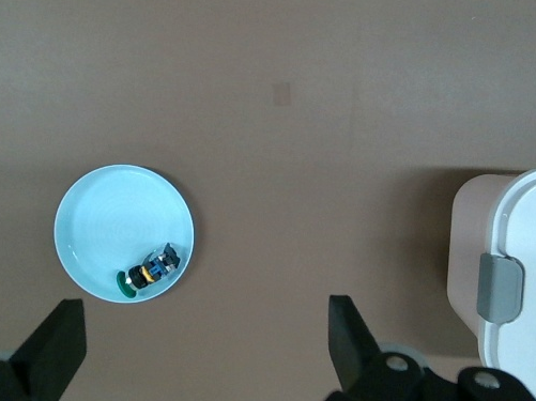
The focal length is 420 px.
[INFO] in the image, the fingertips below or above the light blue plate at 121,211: below
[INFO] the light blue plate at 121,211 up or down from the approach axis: down
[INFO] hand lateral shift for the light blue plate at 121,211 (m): 0.144 to the left
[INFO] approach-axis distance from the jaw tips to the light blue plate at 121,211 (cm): 38.8
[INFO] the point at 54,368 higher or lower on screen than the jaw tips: lower
